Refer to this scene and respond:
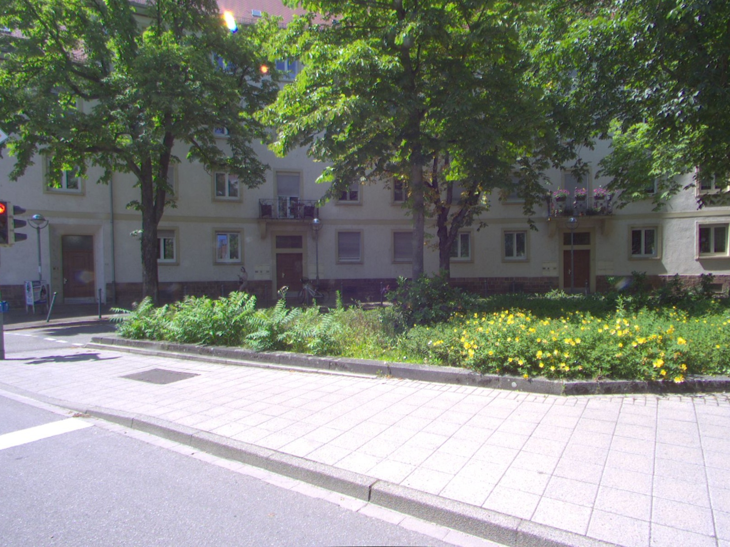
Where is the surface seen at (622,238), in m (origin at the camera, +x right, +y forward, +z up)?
(13.32, 22.80, 1.76)

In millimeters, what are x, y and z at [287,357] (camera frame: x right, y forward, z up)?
(-1209, 6996, -1254)

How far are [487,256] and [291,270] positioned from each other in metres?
10.5

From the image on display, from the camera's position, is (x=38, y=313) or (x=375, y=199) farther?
(x=375, y=199)

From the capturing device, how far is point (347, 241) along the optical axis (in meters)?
24.2

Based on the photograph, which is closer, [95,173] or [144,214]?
[144,214]

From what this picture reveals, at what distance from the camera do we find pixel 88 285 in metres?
21.1

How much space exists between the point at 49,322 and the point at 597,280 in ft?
78.9

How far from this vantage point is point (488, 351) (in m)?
5.35

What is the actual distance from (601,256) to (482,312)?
1878 cm

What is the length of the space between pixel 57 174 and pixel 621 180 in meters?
22.3

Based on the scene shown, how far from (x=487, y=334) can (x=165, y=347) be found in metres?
6.29

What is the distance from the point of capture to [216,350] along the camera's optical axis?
7.93m

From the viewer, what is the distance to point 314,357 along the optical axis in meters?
6.78

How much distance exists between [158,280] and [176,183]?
559cm

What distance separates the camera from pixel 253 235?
23.1 metres

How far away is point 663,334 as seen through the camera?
196 inches

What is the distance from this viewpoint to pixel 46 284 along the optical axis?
58.5 ft

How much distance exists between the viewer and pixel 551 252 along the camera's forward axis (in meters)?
23.7

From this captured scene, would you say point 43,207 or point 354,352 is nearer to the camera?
point 354,352

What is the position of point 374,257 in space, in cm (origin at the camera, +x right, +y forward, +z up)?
(55, 2417, 83)

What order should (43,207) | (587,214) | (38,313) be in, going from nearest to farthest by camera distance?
1. (38,313)
2. (43,207)
3. (587,214)

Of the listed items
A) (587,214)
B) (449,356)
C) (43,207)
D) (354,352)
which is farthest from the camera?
(587,214)
